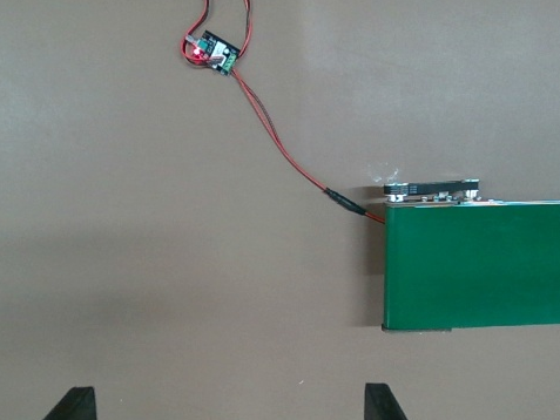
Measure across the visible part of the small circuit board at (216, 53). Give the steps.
Actual size ≈ 4.9 cm
Endpoints: (197, 41), (232, 63)
Size in the image = √((232 - 197)² + (63 - 41)²) = 41 px
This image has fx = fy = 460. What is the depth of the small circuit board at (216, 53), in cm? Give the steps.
Distance = focal length × actual size / size in the image = 460 × 4.9 / 41 = 55.0 cm
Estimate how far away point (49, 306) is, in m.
0.608
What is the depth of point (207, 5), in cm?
54.5
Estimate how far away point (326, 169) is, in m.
0.582
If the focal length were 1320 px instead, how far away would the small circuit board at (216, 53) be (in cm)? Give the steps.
Distance = focal length × actual size / size in the image = 1320 × 4.9 / 41 = 157.8 cm
